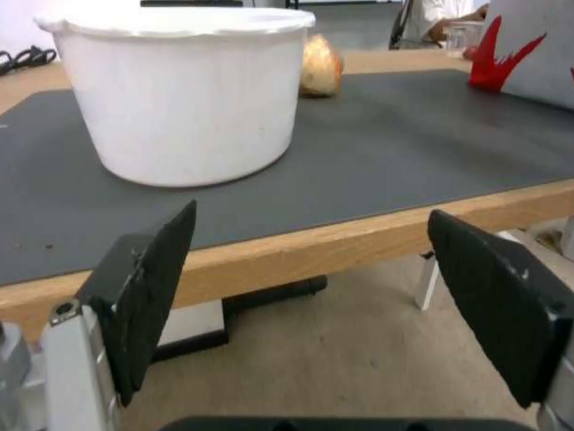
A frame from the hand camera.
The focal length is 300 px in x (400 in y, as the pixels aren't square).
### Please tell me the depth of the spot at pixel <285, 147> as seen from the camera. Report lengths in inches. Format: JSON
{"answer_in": 12.1}

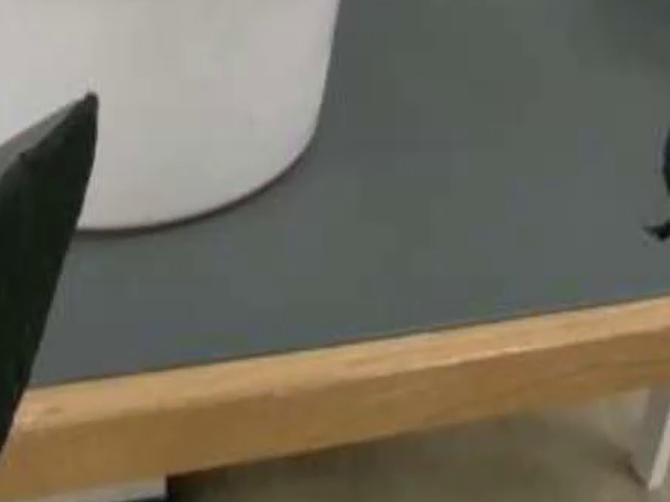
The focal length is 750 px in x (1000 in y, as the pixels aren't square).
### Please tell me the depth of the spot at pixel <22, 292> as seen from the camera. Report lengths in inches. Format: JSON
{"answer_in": 4.1}

